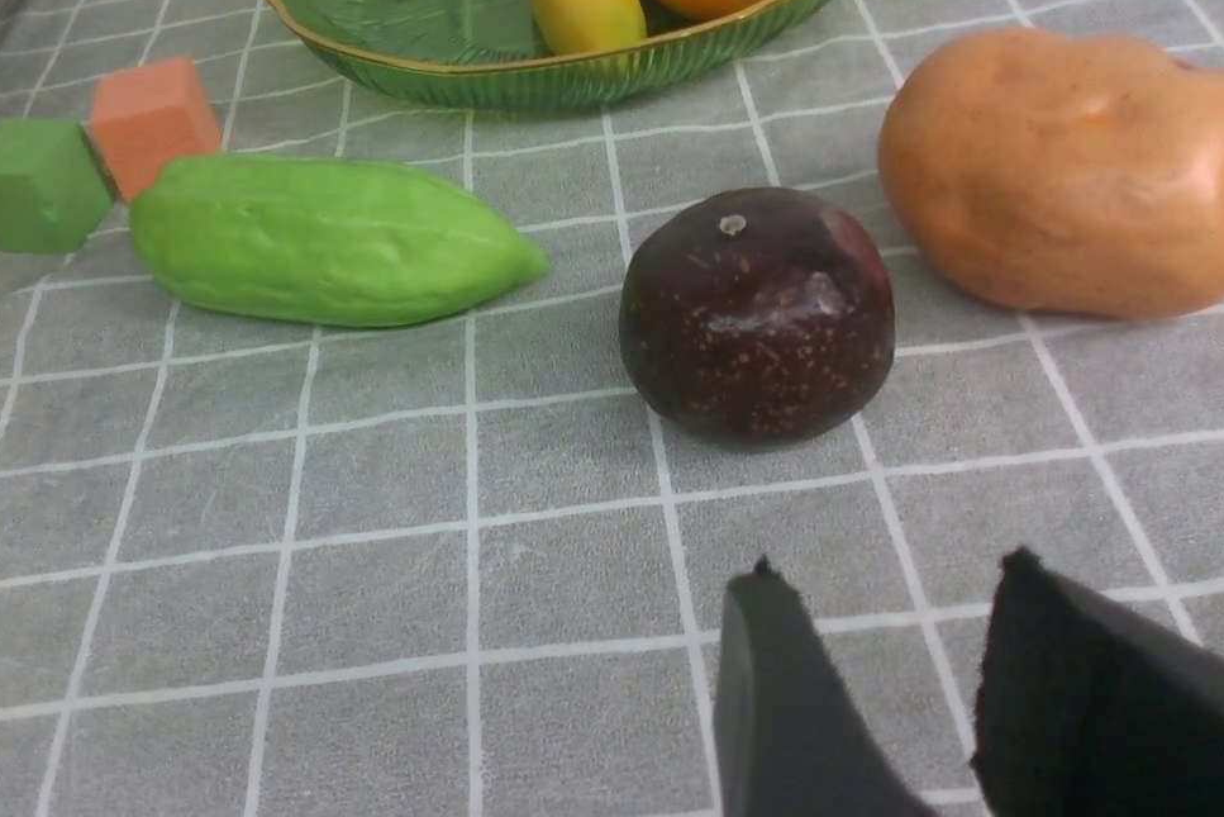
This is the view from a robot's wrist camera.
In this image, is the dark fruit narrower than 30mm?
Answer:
No
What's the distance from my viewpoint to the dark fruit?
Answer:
Around 253mm
